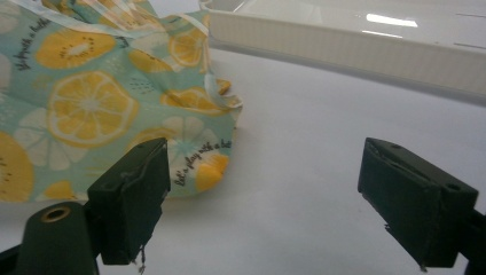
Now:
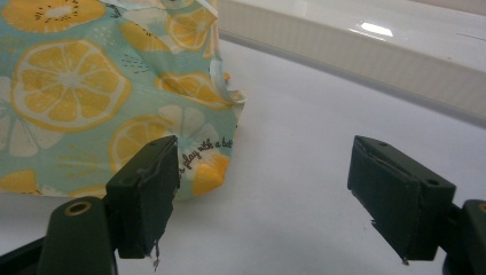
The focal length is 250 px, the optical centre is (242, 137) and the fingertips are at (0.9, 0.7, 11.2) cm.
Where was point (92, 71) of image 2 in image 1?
[106, 96]
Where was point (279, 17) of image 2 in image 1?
[279, 26]
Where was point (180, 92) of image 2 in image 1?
[183, 104]
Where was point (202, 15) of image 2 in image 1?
[198, 32]
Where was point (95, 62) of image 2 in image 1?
[108, 89]
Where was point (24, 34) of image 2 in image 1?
[53, 72]
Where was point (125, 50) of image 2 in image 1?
[133, 75]
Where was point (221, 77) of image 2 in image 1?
[215, 88]
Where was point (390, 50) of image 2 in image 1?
[389, 44]
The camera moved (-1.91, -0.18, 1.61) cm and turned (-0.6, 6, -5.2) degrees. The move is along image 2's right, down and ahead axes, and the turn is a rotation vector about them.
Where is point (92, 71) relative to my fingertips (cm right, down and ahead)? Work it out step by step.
In image 1: (106, 96)
Lens distortion: small
With the camera's turn undone = (106, 96) rotated by (0.6, -6, 5.2) degrees = (74, 76)
Shift in x = 74 − 92 = -18 px
Pixels from centre = 74 − 242 = -168 px
Depth = (focal length × move right − pixels from centre × move ahead) ÷ shift = (250 × (-1.91) − (-168) × 1.61) ÷ (-18) = (-477.5 − (-270.48)) ÷ (-18) = -207.02 ÷ (-18) = 11.5 cm
Right of the camera = (x − centre x) × depth ÷ focal length = (92 − 242) × 11.5 ÷ 250 = -6.9 cm
Down from the camera = (y − centre y) × depth ÷ focal length = (71 − 137) × 11.5 ÷ 250 = -3.0 cm
From the fingertips = (right, down, depth) − fingertips = (-6.9, -3.0, 11.5) − (0.9, 0.7, 11.2) = (-7.8, -3.7, 0.3) cm
Between the fingers? no
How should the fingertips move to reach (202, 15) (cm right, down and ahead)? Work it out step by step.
In image 1: (198, 32)
Lens distortion: small
With the camera's turn undone = (198, 32) rotated by (0.6, -6, 5.2) degrees = (180, 22)
Shift in x = 180 − 202 = -22 px
Pixels from centre = 180 − 242 = -62 px
Depth = (focal length × move right − pixels from centre × move ahead) ÷ shift = (250 × (-1.91) − (-62) × 1.61) ÷ (-22) = (-477.5 − (-99.82)) ÷ (-22) = -377.68 ÷ (-22) = 17.2 cm
Right of the camera = (x − centre x) × depth ÷ focal length = (202 − 242) × 17.2 ÷ 250 = -2.8 cm
Down from the camera = (y − centre y) × depth ÷ focal length = (15 − 137) × 17.2 ÷ 250 = -8.4 cm
From the fingertips = (right, down, depth) − fingertips = (-2.8, -8.4, 17.2) − (0.9, 0.7, 11.2) = (-3.7, -9.1, 6.0) cm
Between the fingers? no
